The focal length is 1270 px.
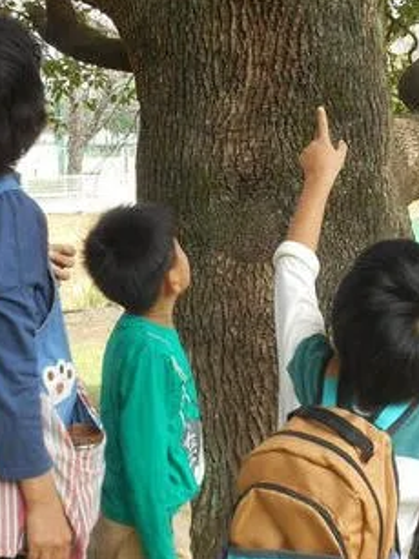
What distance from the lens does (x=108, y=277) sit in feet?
9.28

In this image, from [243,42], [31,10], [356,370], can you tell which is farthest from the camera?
[31,10]

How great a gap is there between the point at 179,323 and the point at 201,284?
14cm

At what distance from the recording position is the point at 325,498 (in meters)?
2.06

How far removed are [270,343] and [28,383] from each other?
4.18 feet

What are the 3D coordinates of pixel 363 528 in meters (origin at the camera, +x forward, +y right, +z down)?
(2.07, 0.25, 0.40)

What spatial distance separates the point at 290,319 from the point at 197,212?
113 centimetres

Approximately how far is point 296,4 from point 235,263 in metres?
0.75

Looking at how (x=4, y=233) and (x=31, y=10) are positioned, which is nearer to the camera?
(x=4, y=233)

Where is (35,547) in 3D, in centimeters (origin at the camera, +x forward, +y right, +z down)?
(245, -33, 51)

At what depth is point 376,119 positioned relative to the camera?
3611mm

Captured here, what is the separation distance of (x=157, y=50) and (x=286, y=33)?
16.4 inches

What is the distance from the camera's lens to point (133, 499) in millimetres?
2774

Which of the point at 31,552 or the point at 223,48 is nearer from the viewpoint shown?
the point at 31,552

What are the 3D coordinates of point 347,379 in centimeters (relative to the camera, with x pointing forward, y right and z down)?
(224, 24, 17)

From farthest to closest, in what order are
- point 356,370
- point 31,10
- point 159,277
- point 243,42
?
point 31,10, point 243,42, point 159,277, point 356,370

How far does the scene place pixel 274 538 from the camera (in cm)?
210

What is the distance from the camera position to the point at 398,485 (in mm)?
2238

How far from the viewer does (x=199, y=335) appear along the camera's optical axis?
3.60m

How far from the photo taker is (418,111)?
5053mm

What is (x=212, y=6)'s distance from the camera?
357 cm

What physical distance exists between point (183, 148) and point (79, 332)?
9.54 metres
